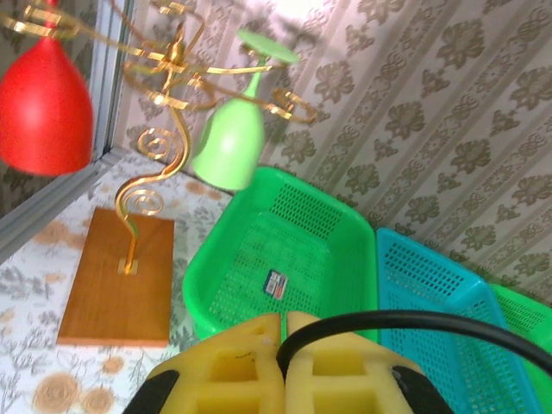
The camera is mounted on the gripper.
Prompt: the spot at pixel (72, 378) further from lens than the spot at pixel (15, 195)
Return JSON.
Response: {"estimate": false}

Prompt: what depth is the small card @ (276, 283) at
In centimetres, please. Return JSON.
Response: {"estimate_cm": 56.9}

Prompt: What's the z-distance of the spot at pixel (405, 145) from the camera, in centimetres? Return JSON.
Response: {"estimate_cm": 60.4}

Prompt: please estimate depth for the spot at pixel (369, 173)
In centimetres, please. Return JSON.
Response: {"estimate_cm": 64.8}

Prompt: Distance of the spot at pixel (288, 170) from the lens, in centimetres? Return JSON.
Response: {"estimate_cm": 66.9}

